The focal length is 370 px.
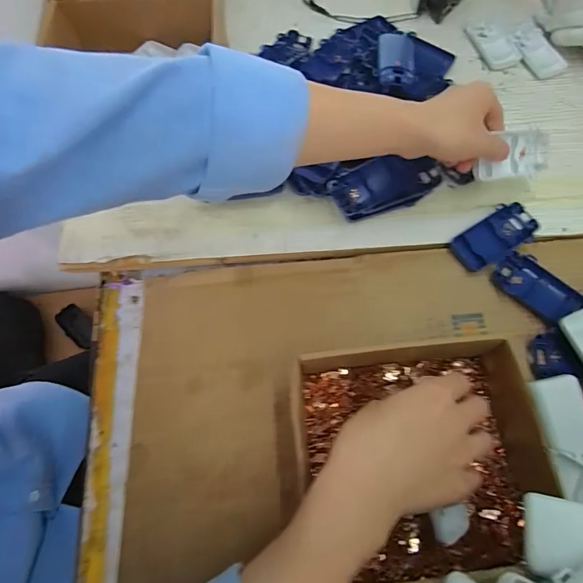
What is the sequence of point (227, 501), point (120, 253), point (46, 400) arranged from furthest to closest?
point (46, 400) → point (120, 253) → point (227, 501)

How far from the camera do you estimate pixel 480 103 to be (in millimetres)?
324

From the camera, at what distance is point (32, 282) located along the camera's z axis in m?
0.83

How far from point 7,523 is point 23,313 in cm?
58.0

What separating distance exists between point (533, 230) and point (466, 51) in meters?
0.30

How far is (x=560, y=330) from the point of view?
33.5 centimetres

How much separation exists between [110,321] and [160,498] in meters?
0.18

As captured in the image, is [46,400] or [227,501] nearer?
[227,501]

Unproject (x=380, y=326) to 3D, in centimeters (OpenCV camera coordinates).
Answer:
(9.5, 3.7, 37.7)

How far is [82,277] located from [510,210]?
0.81m

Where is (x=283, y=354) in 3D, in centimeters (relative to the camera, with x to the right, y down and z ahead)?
(-0.6, 6.4, 37.8)

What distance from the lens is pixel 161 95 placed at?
0.23m

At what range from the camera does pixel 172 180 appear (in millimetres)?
258

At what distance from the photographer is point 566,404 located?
309mm

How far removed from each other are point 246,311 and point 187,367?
8.2 centimetres

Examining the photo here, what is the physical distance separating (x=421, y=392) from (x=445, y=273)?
7.27 inches

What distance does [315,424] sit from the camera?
1.054ft

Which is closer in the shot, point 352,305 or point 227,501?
point 227,501

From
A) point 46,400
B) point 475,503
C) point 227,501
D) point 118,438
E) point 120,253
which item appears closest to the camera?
point 475,503

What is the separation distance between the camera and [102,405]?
38.0 centimetres

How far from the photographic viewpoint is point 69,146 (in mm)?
207

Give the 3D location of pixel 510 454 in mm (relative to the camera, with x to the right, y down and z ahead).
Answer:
(189, 139, 300)

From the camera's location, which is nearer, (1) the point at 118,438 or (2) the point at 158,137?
(2) the point at 158,137
